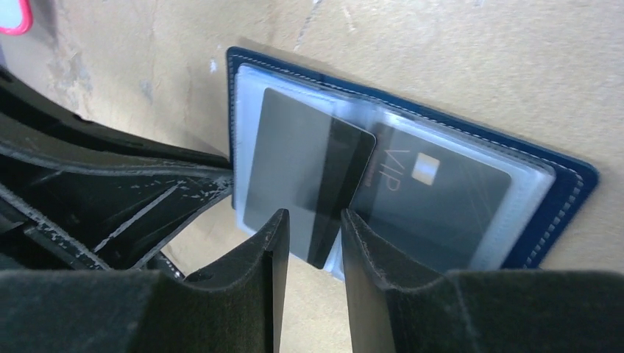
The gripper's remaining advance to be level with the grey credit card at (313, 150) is 21 mm.
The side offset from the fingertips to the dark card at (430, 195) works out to 45 mm to the right.
